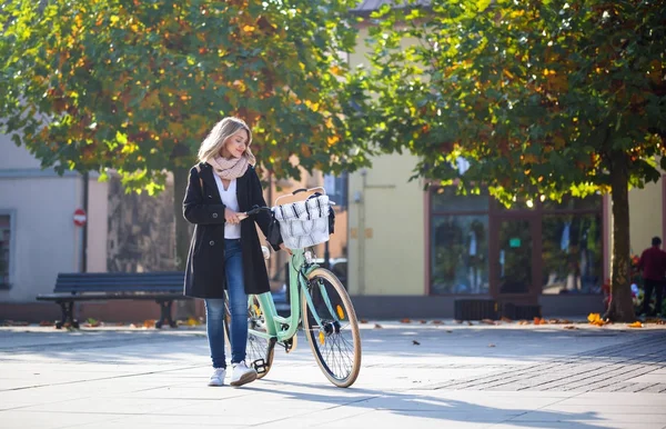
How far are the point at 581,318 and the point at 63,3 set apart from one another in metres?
13.8

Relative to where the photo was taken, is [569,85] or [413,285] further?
[413,285]

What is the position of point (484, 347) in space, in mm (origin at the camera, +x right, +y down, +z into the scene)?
(1696, 1485, 13750)

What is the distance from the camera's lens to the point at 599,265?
3041 cm

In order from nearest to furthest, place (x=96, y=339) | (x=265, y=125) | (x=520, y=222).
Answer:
(x=96, y=339)
(x=265, y=125)
(x=520, y=222)

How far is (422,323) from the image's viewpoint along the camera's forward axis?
23734mm

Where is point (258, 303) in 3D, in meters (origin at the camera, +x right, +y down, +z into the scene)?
(-0.59, 0.70, 9.61)

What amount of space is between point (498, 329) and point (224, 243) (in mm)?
10466

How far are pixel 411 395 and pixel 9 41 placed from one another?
15.2m

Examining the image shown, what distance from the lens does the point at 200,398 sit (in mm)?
7938

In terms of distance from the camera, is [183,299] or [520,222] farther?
[520,222]

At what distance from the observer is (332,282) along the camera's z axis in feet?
28.0

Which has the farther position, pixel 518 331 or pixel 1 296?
pixel 1 296

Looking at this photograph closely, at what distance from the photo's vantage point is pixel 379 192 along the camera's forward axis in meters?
32.1

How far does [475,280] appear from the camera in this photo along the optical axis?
31312 mm

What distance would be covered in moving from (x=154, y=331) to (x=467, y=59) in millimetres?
6467

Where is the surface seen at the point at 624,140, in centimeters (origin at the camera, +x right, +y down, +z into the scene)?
(415, -105, 1750)

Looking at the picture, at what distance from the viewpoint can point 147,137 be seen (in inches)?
832

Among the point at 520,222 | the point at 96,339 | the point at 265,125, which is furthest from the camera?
the point at 520,222

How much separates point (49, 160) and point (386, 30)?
643 centimetres

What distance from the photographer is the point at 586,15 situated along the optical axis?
17812 mm

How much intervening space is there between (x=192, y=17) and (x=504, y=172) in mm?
5683

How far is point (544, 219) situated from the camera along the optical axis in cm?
3084
